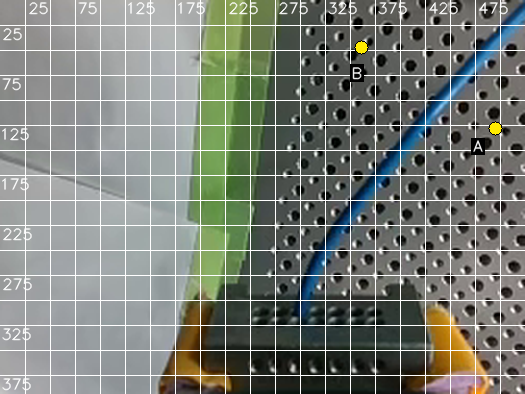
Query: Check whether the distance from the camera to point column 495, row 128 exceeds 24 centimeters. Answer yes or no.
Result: Yes
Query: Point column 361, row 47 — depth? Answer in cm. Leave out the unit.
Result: 42
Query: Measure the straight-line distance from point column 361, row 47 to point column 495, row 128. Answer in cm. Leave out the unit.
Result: 10
